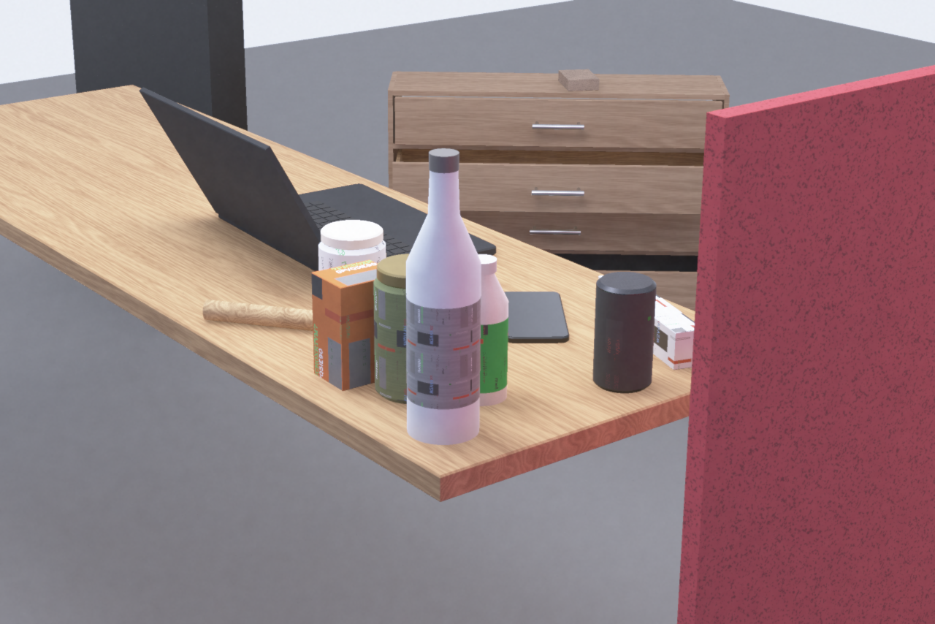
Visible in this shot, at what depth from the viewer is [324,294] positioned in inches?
75.40

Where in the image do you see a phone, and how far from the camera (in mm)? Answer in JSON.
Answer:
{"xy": [536, 318], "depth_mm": 2119}

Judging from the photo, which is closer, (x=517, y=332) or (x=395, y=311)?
(x=395, y=311)

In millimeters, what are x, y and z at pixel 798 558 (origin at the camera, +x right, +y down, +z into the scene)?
(288, 214, 1519)

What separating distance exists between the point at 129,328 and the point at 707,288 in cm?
288.0

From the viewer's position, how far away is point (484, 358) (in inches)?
73.76

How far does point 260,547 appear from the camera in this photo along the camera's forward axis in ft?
10.12

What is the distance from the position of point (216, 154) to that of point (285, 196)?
170mm

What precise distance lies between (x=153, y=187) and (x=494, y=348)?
0.95m

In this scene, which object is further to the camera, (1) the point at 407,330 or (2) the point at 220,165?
(2) the point at 220,165

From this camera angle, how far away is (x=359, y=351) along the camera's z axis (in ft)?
6.31

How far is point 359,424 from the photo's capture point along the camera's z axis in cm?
184.5

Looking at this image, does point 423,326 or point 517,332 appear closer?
point 423,326

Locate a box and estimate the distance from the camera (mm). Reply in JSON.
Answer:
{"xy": [344, 324], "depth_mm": 1901}

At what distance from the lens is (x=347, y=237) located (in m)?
2.13

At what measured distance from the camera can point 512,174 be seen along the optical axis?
12.114 feet

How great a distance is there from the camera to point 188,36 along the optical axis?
3907mm

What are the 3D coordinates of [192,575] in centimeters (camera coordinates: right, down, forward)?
(-47.1, 45.1, 299.1)

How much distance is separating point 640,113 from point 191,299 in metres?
1.75
